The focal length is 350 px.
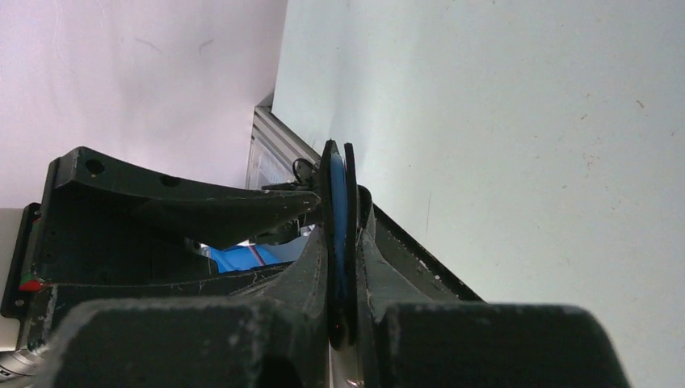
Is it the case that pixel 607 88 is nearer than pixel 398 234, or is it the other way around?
pixel 607 88

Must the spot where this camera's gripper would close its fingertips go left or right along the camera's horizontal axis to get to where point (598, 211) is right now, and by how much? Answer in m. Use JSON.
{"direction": "right", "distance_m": 0.219}

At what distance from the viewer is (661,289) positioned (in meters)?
0.272

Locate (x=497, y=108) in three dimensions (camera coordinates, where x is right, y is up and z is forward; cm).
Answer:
(15.5, 8.8, 35.3)

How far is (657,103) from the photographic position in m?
0.257

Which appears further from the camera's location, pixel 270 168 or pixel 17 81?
pixel 270 168

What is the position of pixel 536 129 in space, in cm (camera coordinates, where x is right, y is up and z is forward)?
(18.1, 6.2, 32.6)

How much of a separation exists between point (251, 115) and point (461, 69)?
53.7 centimetres

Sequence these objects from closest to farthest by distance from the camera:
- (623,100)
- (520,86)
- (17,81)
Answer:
(623,100) → (520,86) → (17,81)

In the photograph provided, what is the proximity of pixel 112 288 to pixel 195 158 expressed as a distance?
683mm

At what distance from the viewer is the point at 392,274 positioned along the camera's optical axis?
94mm

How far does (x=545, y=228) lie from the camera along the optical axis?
333mm

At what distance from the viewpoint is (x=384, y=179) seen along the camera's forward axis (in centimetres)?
49.6

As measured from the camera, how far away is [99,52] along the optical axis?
0.554 meters

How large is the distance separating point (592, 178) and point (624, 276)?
0.086m

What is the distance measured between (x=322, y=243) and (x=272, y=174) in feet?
2.166

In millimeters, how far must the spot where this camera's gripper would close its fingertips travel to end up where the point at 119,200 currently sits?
106

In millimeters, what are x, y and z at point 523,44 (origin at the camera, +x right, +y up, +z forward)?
(168, 142, 323)

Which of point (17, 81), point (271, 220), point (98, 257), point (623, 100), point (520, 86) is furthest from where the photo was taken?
point (17, 81)

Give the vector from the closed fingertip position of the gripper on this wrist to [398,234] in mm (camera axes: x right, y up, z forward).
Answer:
(76, -37, 343)

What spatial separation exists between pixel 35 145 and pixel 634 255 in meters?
0.819

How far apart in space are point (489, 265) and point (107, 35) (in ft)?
2.147

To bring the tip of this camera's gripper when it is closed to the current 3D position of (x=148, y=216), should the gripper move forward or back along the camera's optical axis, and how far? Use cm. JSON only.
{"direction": "forward", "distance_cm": 2.5}

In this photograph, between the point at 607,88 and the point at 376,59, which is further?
the point at 376,59

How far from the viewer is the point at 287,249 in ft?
2.288

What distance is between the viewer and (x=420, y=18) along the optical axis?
408mm

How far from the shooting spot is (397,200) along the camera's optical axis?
48.3 cm
